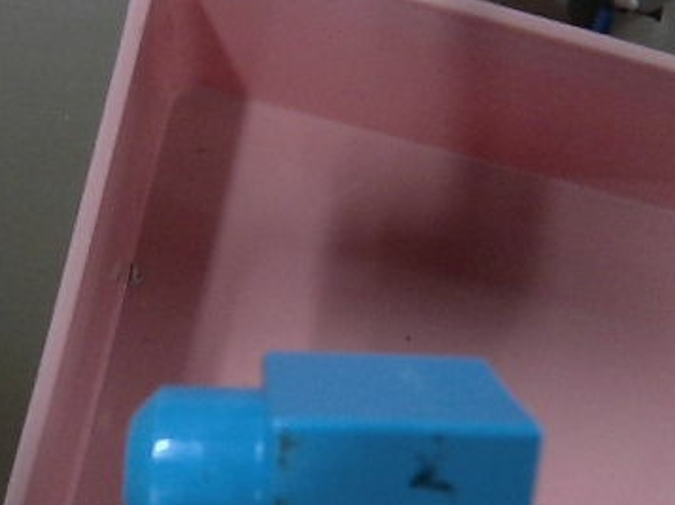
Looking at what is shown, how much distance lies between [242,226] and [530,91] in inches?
3.97

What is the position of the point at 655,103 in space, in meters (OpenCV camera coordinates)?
(0.077, -0.037, 0.222)

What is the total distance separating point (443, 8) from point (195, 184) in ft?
0.378

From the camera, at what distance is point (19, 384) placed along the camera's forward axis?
27.0cm

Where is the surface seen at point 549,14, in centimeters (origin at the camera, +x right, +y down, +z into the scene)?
(7.2, -8.2, 30.6)

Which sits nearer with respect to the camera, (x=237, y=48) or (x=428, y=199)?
(x=237, y=48)

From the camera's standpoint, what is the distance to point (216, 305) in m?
0.280

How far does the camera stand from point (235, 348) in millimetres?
281

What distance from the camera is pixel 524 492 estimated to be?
0.409ft

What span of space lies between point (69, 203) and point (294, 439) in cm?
17.8

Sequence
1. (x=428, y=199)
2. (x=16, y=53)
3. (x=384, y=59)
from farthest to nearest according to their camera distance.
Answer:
(x=428, y=199) > (x=16, y=53) > (x=384, y=59)

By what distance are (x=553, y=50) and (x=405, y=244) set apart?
10.5 centimetres

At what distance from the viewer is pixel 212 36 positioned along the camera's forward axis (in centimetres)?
23.7

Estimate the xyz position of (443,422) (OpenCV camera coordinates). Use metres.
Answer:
(0.014, 0.023, 0.123)

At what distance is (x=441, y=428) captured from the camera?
12.3 cm

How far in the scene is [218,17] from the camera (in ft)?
0.726

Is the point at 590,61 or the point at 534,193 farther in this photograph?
the point at 534,193

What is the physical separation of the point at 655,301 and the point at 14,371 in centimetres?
21.6

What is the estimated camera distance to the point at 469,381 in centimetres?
13.8

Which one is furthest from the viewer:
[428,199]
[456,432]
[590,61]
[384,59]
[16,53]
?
[428,199]

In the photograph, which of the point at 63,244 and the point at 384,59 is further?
the point at 63,244

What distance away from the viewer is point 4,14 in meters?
0.272

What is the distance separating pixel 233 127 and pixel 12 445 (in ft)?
0.403
